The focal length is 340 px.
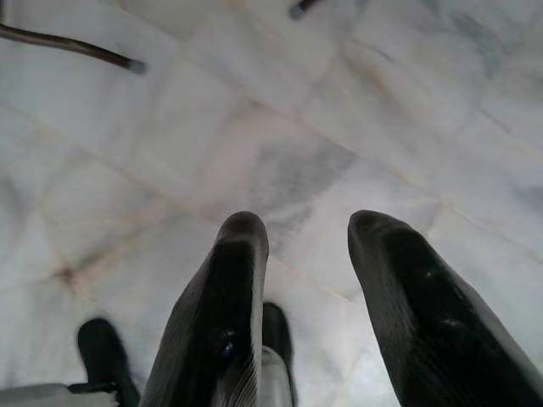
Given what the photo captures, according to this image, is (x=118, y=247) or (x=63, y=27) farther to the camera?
(x=63, y=27)

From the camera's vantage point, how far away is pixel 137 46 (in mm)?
798

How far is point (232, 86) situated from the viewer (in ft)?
2.292

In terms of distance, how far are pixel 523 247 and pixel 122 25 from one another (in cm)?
98.3

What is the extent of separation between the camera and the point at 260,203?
0.650 m

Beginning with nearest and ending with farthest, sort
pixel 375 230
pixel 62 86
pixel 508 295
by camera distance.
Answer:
pixel 375 230, pixel 508 295, pixel 62 86

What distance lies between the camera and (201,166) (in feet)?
2.184

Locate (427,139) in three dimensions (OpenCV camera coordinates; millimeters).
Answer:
(299, -121, 652)

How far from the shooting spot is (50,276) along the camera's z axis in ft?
2.132

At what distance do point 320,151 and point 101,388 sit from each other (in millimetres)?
552

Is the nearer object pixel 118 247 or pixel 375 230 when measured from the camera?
pixel 375 230

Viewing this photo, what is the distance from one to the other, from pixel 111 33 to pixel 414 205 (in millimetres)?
793

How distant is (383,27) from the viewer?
700mm

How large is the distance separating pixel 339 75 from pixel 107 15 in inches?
23.43

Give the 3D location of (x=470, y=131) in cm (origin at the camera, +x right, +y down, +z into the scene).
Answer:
(38.5, -13.7, 65.5)

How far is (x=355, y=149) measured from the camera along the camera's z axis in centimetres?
65.4

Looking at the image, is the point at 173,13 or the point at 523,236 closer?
the point at 523,236

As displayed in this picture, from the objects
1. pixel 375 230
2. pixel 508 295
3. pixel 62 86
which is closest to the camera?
pixel 375 230

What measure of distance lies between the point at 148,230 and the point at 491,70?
2.493 feet

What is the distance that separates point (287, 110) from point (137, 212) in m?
0.353

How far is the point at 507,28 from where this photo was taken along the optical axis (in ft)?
2.402

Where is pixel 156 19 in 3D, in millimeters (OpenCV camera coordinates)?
(-274, -438, 813)

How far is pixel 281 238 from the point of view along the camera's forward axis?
2.099ft
